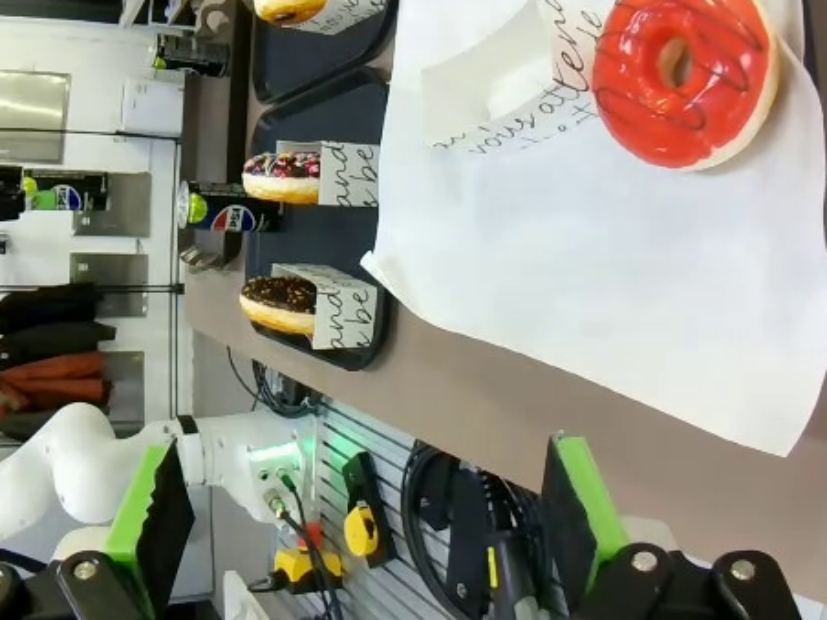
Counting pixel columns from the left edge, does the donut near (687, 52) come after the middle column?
yes
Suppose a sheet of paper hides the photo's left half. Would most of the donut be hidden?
no
